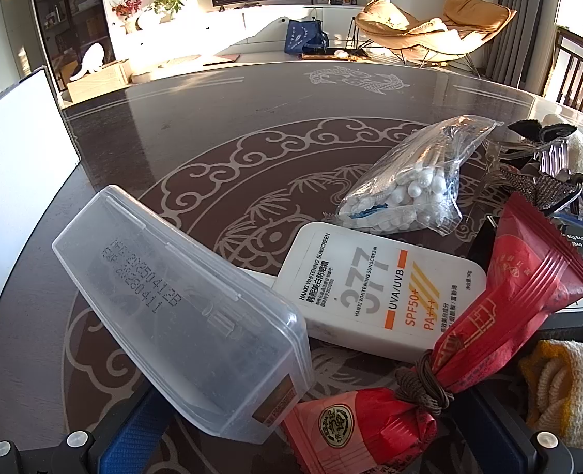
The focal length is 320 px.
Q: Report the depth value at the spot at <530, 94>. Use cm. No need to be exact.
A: 37 cm
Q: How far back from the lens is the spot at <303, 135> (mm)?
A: 231 mm
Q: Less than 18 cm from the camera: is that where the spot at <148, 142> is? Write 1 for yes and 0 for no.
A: 0
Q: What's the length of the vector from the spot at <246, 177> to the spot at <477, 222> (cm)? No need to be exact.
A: 14 cm
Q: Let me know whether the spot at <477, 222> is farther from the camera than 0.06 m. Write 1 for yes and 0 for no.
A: 1
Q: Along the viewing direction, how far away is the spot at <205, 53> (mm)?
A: 2268 mm
